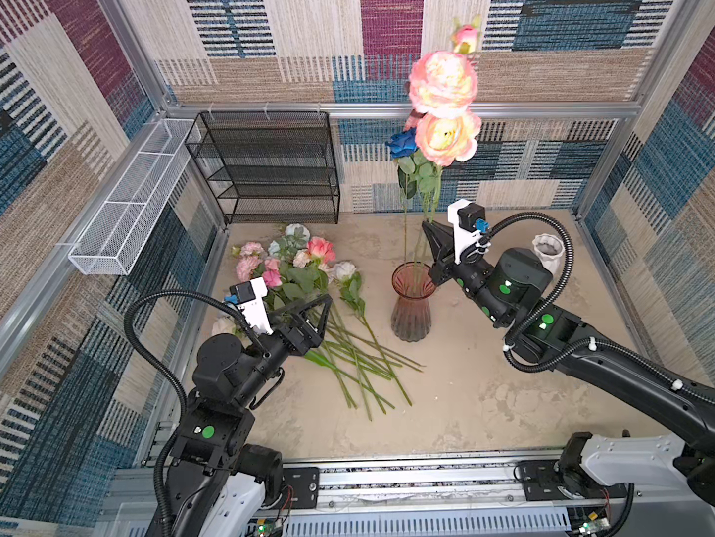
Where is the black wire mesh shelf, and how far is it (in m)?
(262, 167), 1.127 m
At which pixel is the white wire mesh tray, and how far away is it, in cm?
(146, 181), 83.4 cm
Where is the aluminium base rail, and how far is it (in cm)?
(472, 491), 74.1 cm
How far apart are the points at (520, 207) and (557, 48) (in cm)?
52.1
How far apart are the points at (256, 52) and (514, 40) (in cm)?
59.6
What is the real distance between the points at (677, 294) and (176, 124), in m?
1.290
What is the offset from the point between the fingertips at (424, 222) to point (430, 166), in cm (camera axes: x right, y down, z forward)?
2.2, -12.0, 10.6
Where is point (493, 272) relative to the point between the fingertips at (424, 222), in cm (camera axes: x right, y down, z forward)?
8.0, 7.8, -13.8
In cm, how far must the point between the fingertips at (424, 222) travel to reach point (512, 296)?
21.1
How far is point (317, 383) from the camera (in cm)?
88.0
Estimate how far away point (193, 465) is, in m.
0.469
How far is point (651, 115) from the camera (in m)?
0.955
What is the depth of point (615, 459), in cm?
57.8
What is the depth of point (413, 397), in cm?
85.8
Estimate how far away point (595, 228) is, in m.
1.216
